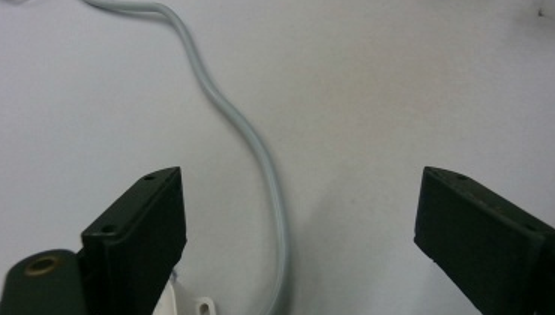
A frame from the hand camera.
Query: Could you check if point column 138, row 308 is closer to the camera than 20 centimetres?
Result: Yes
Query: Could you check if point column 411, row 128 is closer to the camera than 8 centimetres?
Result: No
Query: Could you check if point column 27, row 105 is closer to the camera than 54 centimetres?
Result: Yes
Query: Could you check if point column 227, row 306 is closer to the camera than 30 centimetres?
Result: Yes
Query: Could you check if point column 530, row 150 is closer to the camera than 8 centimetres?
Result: No
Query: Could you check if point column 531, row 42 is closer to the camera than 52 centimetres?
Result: Yes
